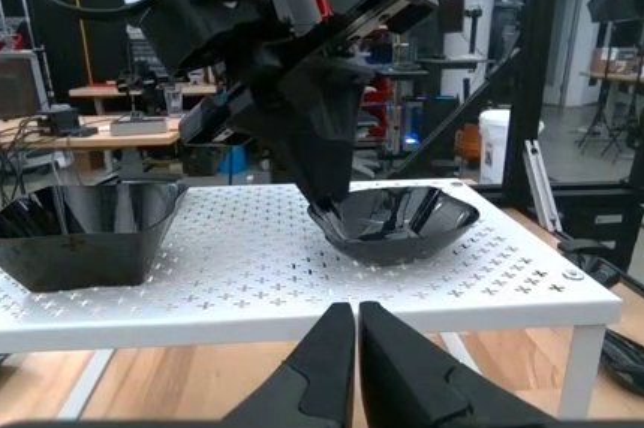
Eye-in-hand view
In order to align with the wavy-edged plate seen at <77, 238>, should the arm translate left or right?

Left

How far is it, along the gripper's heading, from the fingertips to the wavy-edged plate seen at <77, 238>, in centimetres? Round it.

Roughly 10 cm

